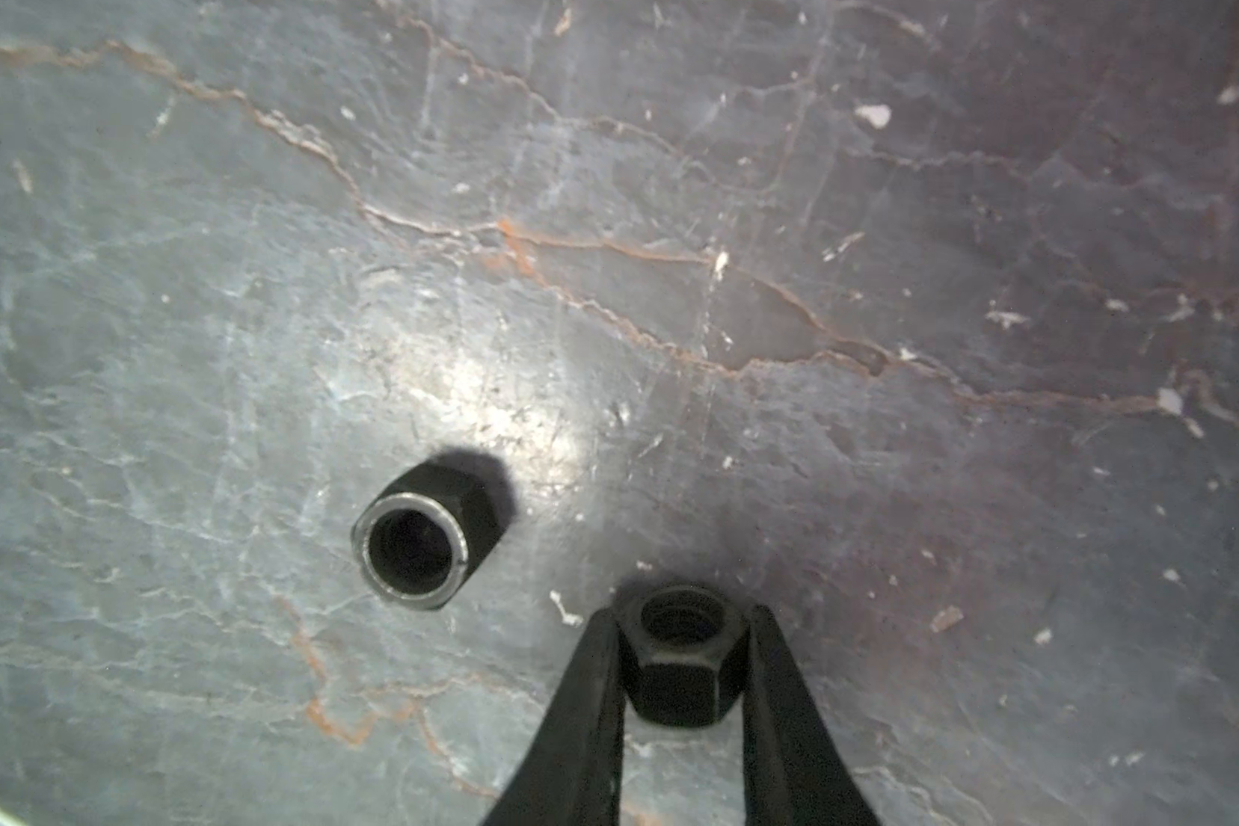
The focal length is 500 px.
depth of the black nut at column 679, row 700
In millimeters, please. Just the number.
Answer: 80
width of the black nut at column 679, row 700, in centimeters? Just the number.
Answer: 2.0
